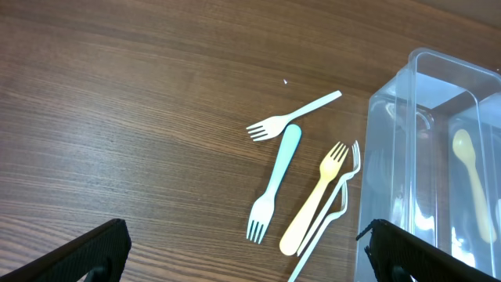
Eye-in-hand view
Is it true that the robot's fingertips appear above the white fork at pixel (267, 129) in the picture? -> no
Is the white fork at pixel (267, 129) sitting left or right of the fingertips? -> right
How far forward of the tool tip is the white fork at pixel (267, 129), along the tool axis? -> 24.0 cm
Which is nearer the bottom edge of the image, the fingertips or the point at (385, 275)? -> the point at (385, 275)
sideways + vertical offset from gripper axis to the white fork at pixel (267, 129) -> right 2.3 cm and down 6.2 cm
